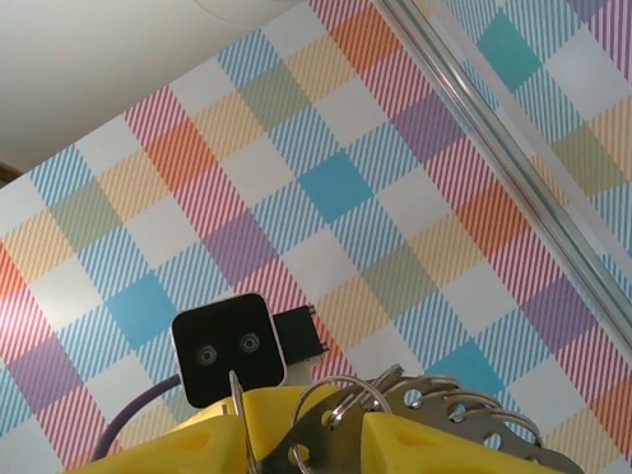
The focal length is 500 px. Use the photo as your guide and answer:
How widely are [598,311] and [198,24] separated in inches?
89.82

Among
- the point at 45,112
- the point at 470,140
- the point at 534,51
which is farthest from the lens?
the point at 45,112

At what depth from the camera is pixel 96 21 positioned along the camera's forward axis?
2049mm

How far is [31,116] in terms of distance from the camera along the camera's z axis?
2300 mm

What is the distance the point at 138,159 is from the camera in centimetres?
77.5

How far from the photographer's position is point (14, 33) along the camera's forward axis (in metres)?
1.871

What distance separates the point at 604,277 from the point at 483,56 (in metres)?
0.368

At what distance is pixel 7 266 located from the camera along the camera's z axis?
29.31 inches

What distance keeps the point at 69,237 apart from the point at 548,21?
710mm

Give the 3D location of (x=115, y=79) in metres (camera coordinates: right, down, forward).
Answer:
(-0.977, -0.765, 2.401)

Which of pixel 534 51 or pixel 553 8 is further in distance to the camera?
pixel 534 51

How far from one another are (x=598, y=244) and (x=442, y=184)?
235 mm

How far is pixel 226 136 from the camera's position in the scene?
78.6cm

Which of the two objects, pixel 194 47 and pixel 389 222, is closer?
pixel 389 222

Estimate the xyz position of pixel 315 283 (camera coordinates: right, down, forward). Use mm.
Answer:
(-2, 71, 760)

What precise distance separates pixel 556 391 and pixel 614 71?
0.458m

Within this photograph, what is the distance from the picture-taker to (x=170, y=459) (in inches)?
2.81

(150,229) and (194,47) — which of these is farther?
(194,47)

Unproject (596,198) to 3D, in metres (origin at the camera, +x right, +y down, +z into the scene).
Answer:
(0.373, -0.051, 0.680)

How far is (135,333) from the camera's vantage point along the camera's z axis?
739 millimetres

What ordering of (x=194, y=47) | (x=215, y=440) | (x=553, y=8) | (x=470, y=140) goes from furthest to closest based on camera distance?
(x=194, y=47)
(x=470, y=140)
(x=553, y=8)
(x=215, y=440)

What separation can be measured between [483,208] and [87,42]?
6.504 ft

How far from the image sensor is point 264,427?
0.105 meters
